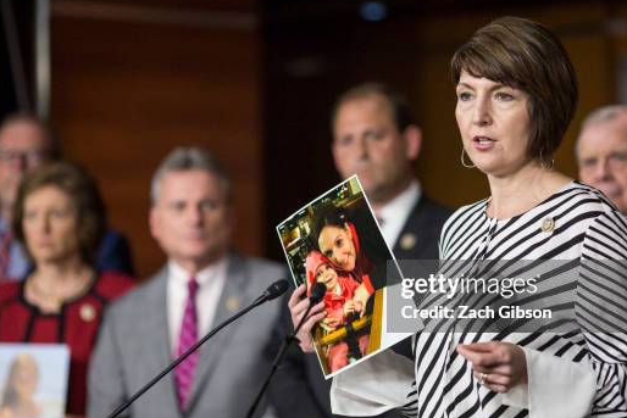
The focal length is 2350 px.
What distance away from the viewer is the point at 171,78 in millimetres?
11700

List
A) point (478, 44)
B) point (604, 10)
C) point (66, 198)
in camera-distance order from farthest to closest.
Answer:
point (604, 10), point (66, 198), point (478, 44)

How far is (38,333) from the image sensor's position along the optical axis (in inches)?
293

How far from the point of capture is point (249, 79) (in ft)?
39.0

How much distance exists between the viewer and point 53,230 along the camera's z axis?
773cm

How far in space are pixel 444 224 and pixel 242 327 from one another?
231cm

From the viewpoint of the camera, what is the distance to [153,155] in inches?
455

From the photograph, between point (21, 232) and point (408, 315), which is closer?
point (408, 315)

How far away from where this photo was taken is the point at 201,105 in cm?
1172

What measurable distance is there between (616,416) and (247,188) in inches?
313

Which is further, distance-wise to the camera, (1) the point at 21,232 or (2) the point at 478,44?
(1) the point at 21,232

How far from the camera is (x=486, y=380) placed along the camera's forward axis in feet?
12.5

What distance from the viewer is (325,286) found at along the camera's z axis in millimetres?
4547

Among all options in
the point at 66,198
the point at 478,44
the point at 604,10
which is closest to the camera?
the point at 478,44

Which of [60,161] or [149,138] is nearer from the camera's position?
[60,161]

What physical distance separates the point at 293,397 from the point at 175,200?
113 cm

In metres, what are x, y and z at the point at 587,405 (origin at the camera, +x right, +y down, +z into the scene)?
(0.45, 0.32, 3.83)

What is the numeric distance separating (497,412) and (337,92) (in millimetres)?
7867

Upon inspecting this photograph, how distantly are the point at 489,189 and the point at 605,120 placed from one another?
2049 mm

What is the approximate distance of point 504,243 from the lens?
4.22 meters

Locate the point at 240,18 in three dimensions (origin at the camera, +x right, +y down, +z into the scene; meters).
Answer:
(-0.37, -0.97, 11.94)

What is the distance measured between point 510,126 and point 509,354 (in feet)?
2.06

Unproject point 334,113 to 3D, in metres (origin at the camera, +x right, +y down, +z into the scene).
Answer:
(0.06, -0.29, 7.10)
